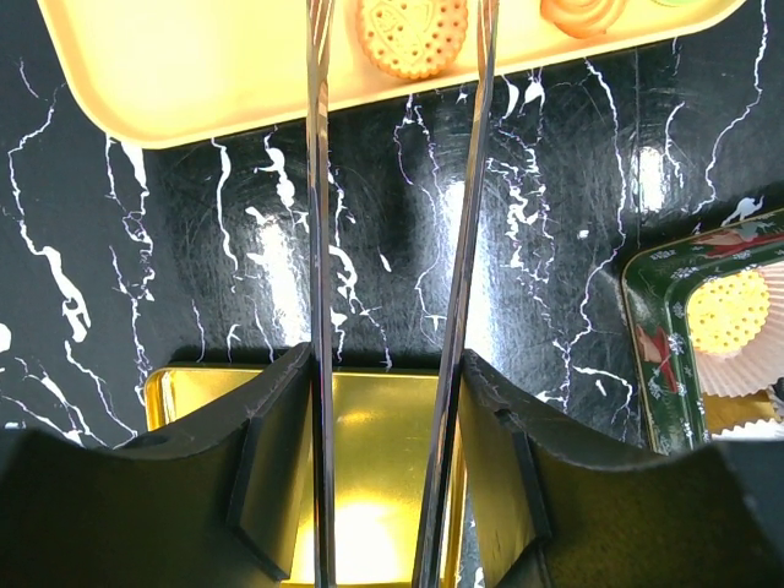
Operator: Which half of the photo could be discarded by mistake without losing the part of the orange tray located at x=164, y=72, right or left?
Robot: right
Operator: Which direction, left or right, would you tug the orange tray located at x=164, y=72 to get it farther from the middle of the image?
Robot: left
